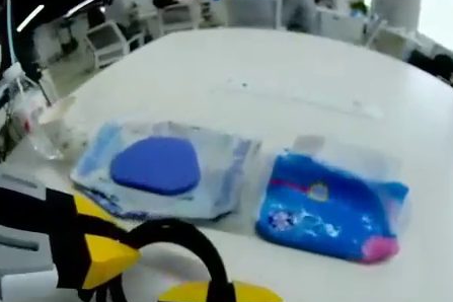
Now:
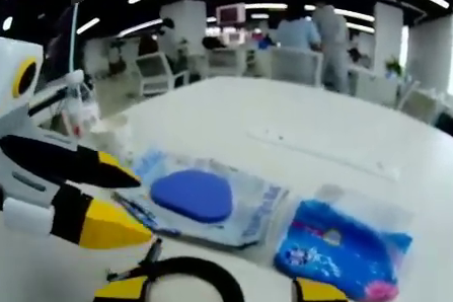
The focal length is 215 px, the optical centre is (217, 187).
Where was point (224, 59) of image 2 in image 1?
[178, 15]
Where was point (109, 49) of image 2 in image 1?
[59, 30]
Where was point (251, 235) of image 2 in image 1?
[225, 204]
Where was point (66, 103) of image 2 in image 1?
[13, 101]
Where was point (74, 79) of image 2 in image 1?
[13, 73]
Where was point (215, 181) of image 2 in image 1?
[177, 146]
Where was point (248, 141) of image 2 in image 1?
[210, 94]
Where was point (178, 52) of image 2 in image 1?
[129, 17]
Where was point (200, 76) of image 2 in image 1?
[153, 36]
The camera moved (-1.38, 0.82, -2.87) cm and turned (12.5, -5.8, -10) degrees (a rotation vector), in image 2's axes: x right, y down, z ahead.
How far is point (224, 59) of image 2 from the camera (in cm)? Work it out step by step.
Match in image 1: (178, 15)
Lens distortion: too large to triangulate
Depth: about 231.7 cm
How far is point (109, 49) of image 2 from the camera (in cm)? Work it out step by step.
Match in image 1: (59, 30)
Lens distortion: too large to triangulate
Depth: about 417.3 cm
